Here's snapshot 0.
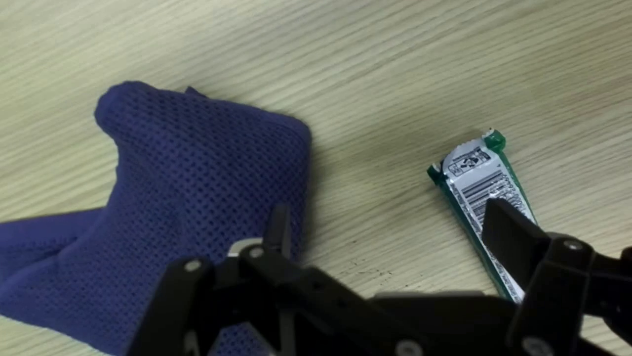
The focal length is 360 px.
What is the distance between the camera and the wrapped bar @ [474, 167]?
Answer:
About 212 millimetres
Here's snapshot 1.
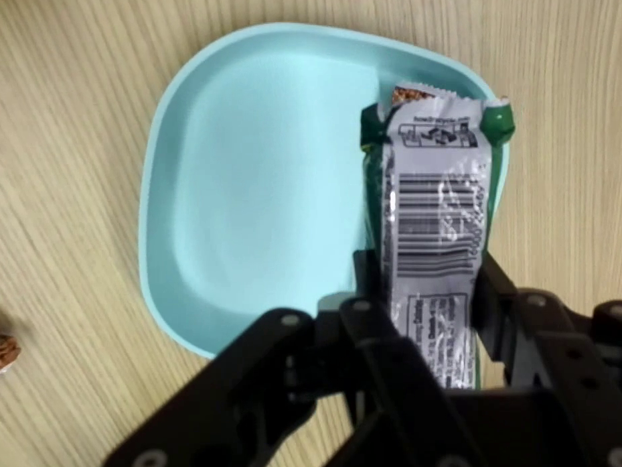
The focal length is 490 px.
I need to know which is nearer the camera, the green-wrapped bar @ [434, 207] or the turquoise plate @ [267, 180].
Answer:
The green-wrapped bar
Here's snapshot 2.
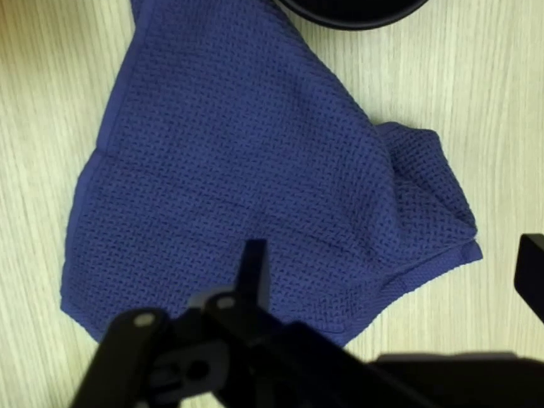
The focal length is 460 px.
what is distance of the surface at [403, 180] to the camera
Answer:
About 271 millimetres
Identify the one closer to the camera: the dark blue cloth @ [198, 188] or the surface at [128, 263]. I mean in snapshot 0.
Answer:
The dark blue cloth @ [198, 188]
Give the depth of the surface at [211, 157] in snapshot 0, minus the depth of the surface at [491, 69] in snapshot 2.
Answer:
-129 millimetres
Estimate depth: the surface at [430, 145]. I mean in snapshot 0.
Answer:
About 235 millimetres
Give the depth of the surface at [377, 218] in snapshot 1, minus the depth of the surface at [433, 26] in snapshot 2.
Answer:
-157 millimetres
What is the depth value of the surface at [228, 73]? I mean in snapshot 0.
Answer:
About 243 millimetres
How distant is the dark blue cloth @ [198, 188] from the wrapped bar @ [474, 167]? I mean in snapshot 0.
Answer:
About 155 millimetres
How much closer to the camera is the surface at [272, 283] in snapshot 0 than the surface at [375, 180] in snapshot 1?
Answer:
50 millimetres
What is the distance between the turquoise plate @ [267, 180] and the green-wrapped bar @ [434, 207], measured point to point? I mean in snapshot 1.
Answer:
About 137 millimetres
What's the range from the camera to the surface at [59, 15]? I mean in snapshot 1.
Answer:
About 211 millimetres
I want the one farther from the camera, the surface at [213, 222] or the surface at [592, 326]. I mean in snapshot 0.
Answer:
The surface at [592, 326]
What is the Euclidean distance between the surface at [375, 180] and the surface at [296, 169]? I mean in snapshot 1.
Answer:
About 123 millimetres
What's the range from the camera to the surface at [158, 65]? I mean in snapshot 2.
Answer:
About 273 millimetres
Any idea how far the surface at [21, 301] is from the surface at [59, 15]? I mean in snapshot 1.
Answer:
About 147 millimetres
